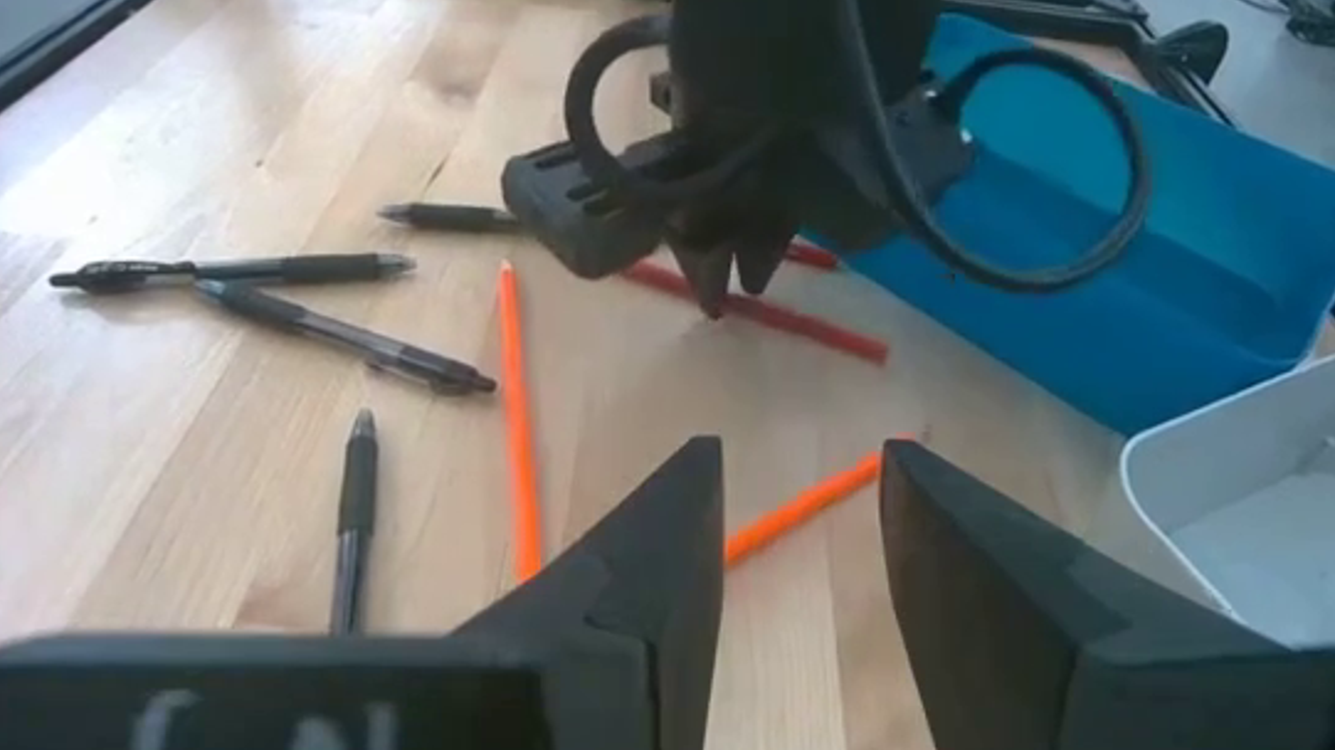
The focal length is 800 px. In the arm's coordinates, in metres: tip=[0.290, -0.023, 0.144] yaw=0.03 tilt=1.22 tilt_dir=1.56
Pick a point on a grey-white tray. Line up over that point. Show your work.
Grey-white tray: at (1311, 511)
Spot straight below the gripper: below the picture
Offset right in the picture ≈ 0.252 m
Offset up in the picture ≈ 0.133 m
Picture right, in the arm's axes = (cos(yaw), sin(yaw)) = (cos(0.03), sin(0.03)) = (1.000, 0.030)
Picture up, in the arm's axes = (-sin(yaw), cos(yaw)) = (-0.030, 1.000)
Move = offset right × picture right + offset up × picture up = 0.252 × (1.000, 0.030) + 0.133 × (-0.030, 1.000) = (0.248, 0.141) m
New position = tip + move = (0.290, -0.023) + (0.248, 0.141) = (0.538, 0.118) m
Distance to move = √(0.248² + 0.141²) = 0.285 m
Lined up to begin with (within 0.02 m)? 0.285 ≥ 0.02, so no
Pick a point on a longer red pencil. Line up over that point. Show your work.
Longer red pencil: at (756, 312)
Spot straight below the gripper: below the picture
Offset right in the picture ≈ 0.026 m
Offset up in the picture ≈ 0.225 m
Picture right, in the arm's axes = (cos(yaw), sin(yaw)) = (cos(0.03), sin(0.03)) = (1.000, 0.030)
Picture up, in the arm's axes = (-sin(yaw), cos(yaw)) = (-0.030, 1.000)
Move = offset right × picture right + offset up × picture up = 0.026 × (1.000, 0.030) + 0.225 × (-0.030, 1.000) = (0.019, 0.226) m
New position = tip + move = (0.290, -0.023) + (0.019, 0.226) = (0.309, 0.203) m
Distance to move = √(0.019² + 0.226²) = 0.227 m
Lined up to begin with (within 0.02 m)? 0.227 ≥ 0.02, so no
